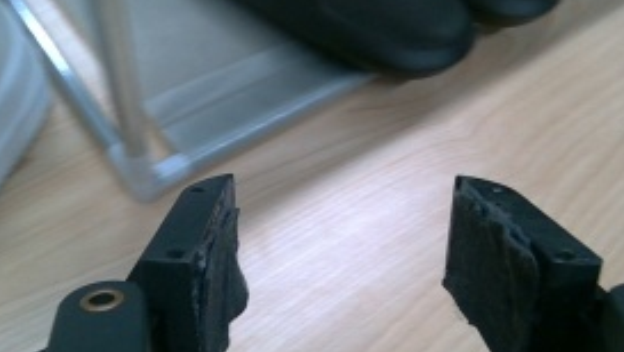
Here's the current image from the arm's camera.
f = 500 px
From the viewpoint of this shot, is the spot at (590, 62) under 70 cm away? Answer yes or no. Yes.
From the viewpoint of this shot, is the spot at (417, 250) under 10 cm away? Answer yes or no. No.
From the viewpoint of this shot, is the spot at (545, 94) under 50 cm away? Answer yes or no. Yes.
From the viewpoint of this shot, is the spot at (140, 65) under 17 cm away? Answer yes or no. No.
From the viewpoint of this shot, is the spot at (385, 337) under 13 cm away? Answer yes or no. No.
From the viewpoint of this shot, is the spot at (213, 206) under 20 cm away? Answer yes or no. Yes.
